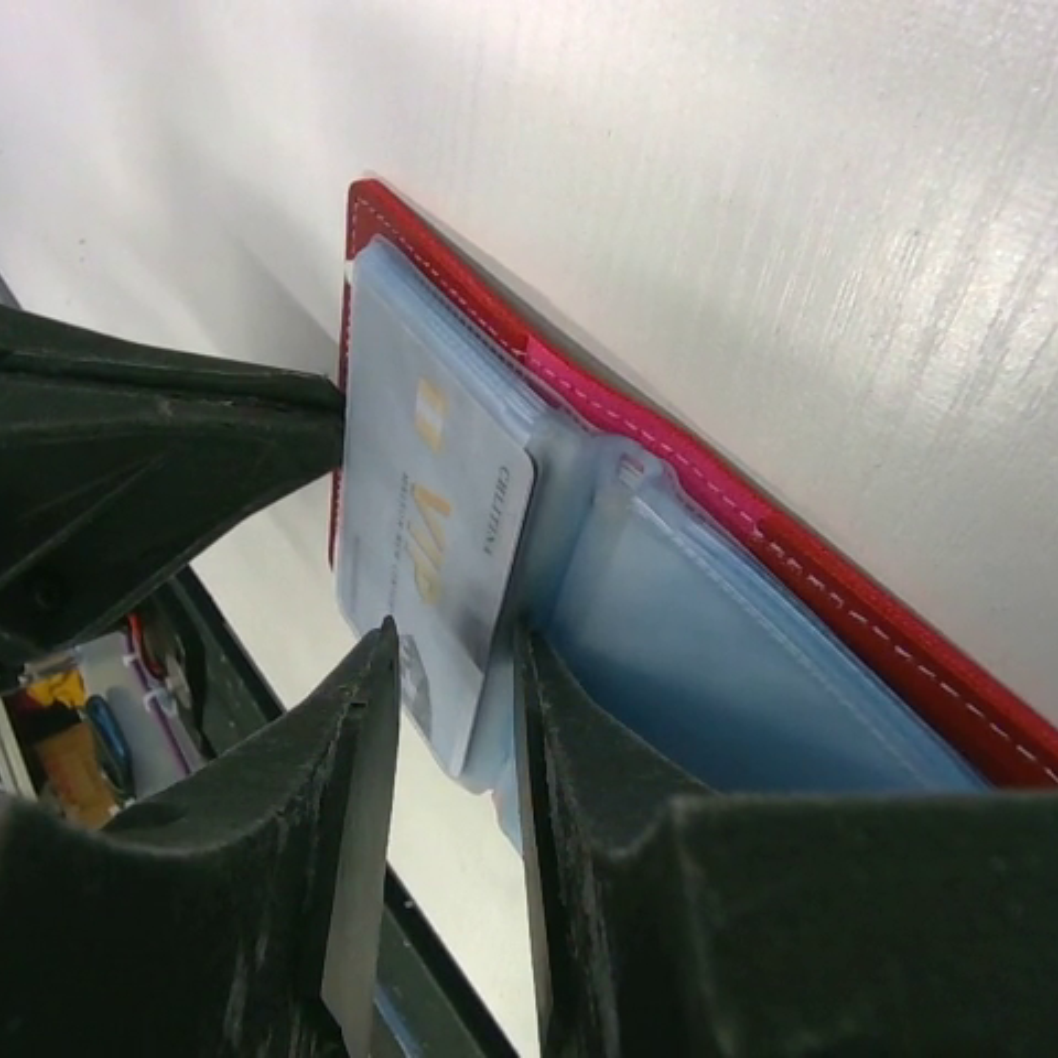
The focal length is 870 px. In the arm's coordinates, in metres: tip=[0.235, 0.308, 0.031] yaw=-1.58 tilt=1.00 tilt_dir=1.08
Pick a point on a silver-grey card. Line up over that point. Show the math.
Silver-grey card: pixel (430, 508)
Where the gripper would land: (473, 640)
Offset right in the image ≈ -0.012 m
Offset up in the image ≈ 0.020 m
Image right, in the arm's axes = (cos(yaw), sin(yaw)) = (cos(-1.58), sin(-1.58)) = (-0.009, -1.000)
Image up, in the arm's axes = (-sin(yaw), cos(yaw)) = (1.000, -0.009)
Move = offset right × image right + offset up × image up = -0.012 × (-0.009, -1.000) + 0.020 × (1.000, -0.009) = (0.020, 0.012) m
Goal = tip + move = (0.235, 0.308) + (0.020, 0.012) = (0.255, 0.320) m
Length of the move = √(0.020² + 0.012²) = 0.023 m
Lined up before the move (within 0.02 m)? 0.023 ≥ 0.02, so no
